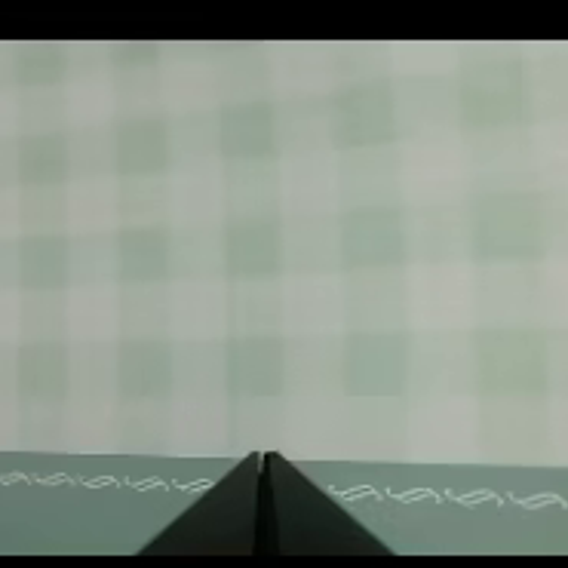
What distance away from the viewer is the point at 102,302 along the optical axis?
48.9 centimetres

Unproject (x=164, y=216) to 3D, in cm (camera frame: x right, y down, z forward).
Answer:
(-8.2, -4.6, 48.5)

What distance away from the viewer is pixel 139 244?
19.18 inches

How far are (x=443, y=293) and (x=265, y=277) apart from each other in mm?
114

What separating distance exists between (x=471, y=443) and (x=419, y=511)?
0.05 metres

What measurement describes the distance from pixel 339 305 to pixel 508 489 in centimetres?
15.0

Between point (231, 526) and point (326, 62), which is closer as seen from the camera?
point (231, 526)

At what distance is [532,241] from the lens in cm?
42.6

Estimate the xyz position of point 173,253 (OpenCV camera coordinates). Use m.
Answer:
(-0.076, -0.021, 0.480)

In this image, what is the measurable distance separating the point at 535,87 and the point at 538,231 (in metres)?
0.09

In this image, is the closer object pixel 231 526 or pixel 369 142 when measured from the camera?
pixel 231 526

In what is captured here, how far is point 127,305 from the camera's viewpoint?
48.5cm

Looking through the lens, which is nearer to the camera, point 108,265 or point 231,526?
point 231,526

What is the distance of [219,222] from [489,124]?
18.0 centimetres

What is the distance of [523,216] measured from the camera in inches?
16.89

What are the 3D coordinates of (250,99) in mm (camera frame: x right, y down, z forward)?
(-23, -123, 481)

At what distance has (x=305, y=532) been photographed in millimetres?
138

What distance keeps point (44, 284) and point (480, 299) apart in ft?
0.98

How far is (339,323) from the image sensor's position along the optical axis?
44.9 centimetres

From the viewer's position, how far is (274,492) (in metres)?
0.16

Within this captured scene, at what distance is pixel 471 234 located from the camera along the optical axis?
0.44m
